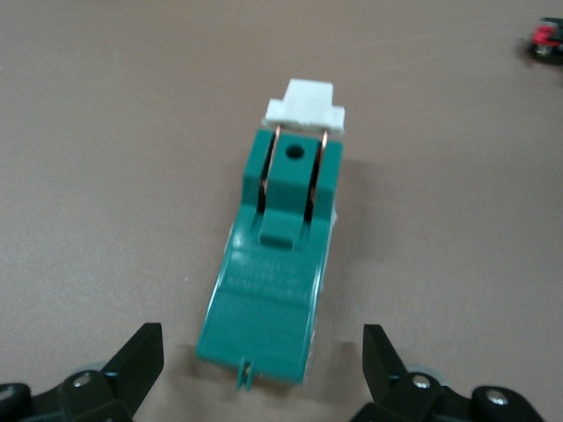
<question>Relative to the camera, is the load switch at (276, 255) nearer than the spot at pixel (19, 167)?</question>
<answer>yep</answer>
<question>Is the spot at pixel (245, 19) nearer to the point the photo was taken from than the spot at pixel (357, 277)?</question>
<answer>nope</answer>
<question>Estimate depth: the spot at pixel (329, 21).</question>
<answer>27.6 centimeters</answer>
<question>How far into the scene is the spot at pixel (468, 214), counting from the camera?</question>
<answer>19.1 centimeters</answer>
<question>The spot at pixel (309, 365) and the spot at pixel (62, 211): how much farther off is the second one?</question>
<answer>3.9 centimeters</answer>
